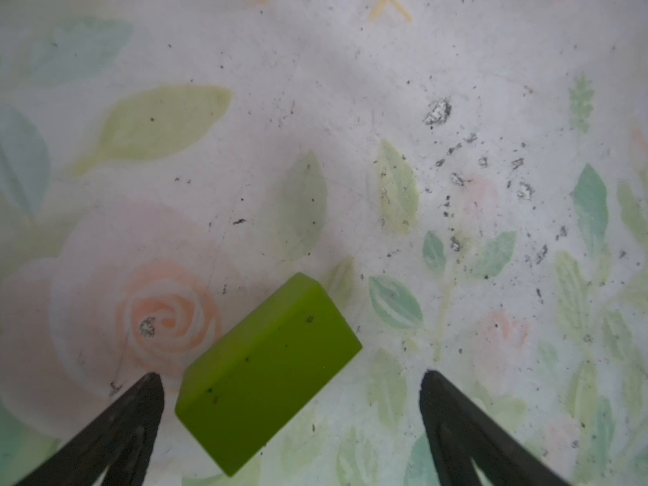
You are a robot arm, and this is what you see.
Q: distance from pixel (142, 144) to pixel (498, 89) (cm)? Leave out the unit.
A: 18.4
Q: Is the desk located at (334, 105) farther from the camera than the small lime-green wooden block located at (267, 375), or is it the other way around?
A: desk
Q: What is the range offset of pixel (142, 144) behind pixel (118, 401) (cm)? Leave out the unit.
A: 2.7
